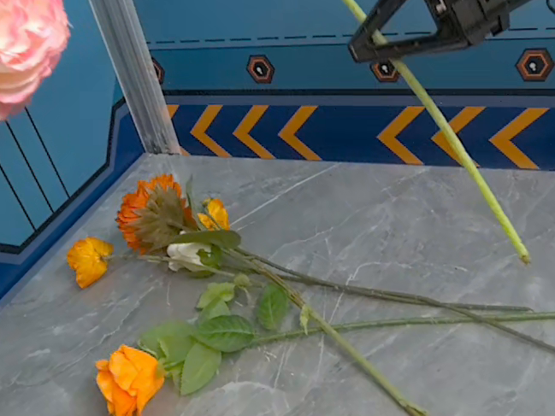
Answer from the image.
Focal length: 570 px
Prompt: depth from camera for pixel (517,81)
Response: approx. 73.0 cm

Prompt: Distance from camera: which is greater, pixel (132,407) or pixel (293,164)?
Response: pixel (293,164)

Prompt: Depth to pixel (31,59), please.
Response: approx. 21.4 cm

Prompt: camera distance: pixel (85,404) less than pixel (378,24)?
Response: nope

